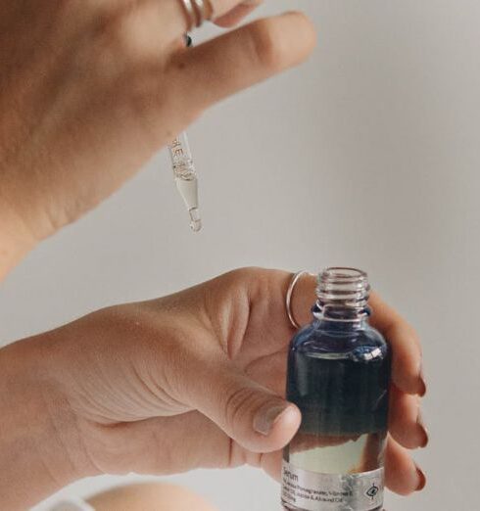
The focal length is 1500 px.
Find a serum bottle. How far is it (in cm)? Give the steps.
Pixel: (337, 401)
Opposite edges: (333, 509), (345, 268)
Apparent size = √((345 - 333)² + (509 - 268)²) = 241 px
Real size ≈ 7.9 cm
Depth = focal length · real size / apparent size = 1500 · 7.9 / 241 = 49.2 cm
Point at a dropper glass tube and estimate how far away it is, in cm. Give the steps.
Pixel: (186, 171)
Opposite edges: (186, 34), (192, 230)
Apparent size = √((192 - 186)² + (230 - 34)²) = 196 px
Real size ≈ 6.5 cm
Depth = focal length · real size / apparent size = 1500 · 6.5 / 196 = 49.7 cm
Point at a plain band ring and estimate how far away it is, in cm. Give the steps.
Pixel: (290, 296)
Opposite edges: (292, 325), (296, 273)
Apparent size = √((296 - 292)² + (325 - 273)²) = 52 px
Real size ≈ 2.0 cm
Depth = focal length · real size / apparent size = 1500 · 2.0 / 52 = 57.7 cm
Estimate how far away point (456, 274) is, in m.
0.720
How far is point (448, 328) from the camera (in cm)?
72.6
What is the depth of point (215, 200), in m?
0.723
